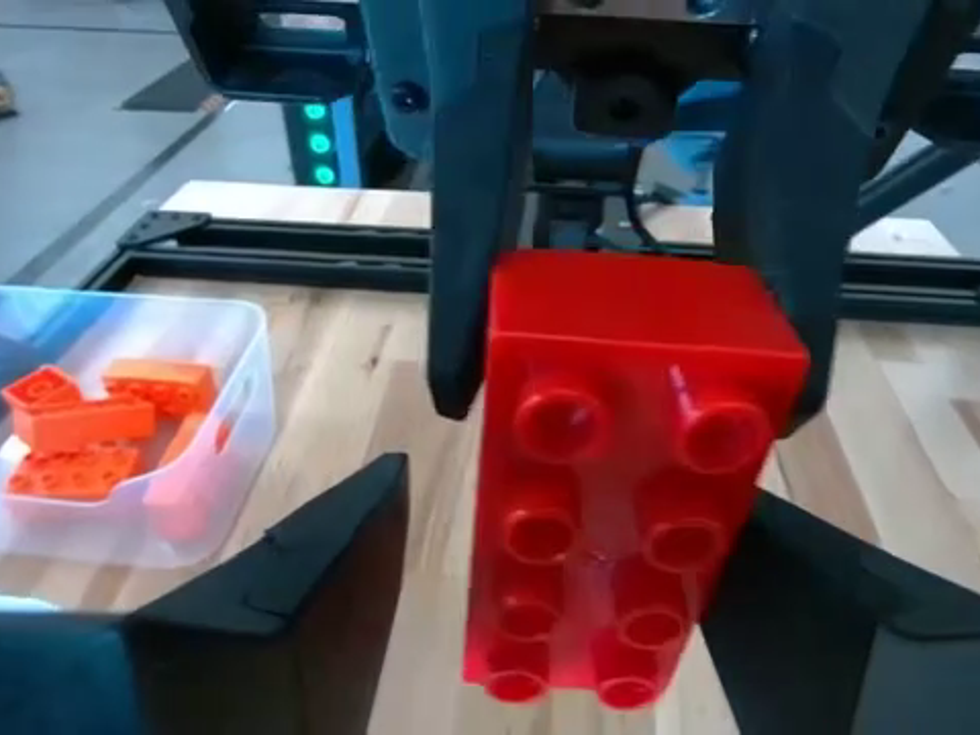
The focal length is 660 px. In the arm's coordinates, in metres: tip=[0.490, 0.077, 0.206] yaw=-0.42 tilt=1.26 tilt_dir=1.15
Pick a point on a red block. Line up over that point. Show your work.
Red block: pixel (644, 374)
Where the gripper would land: (550, 489)
Error right in the picture ≈ 0.007 m
Error up in the picture ≈ -0.022 m (as if seen from straight overhead; perspective puts the point's pixel above the landing spot)
Picture right, in the arm's axes = (cos(yaw), sin(yaw)) = (cos(-0.42), sin(-0.42)) = (0.913, -0.408)
Picture up, in the arm's axes = (-sin(yaw), cos(yaw)) = (0.408, 0.913)
Move = error right * picture right + error up * picture up = 0.007 * (0.913, -0.408) + (-0.022) * (0.408, 0.913) = (-0.003, -0.023) m
New position = tip + move = (0.490, 0.077) + (-0.003, -0.023) = (0.487, 0.054) m
Distance to move = sqrt((-0.003)^2 + (-0.023)^2) = 0.023 m
Lined up to begin with (within 0.02 m)? 0.023 >= 0.02, so no
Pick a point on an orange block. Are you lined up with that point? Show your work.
Orange block: pixel (172, 384)
Where the gripper would land: (550, 489)
Error right in the picture ≈ -0.204 m
Error up in the picture ≈ 0.236 m
Picture right, in the arm's axes = (cos(yaw), sin(yaw)) = (cos(-0.42), sin(-0.42)) = (0.913, -0.408)
Picture up, in the arm's axes = (-sin(yaw), cos(yaw)) = (0.408, 0.913)
Move = error right * picture right + error up * picture up = -0.204 * (0.913, -0.408) + 0.236 * (0.408, 0.913) = (-0.090, 0.299) m
New position = tip + move = (0.490, 0.077) + (-0.090, 0.299) = (0.400, 0.376) m
Distance to move = sqrt((-0.090)^2 + 0.299^2) = 0.312 m
Lined up (within 0.02 m)? 0.312 >= 0.02, so no
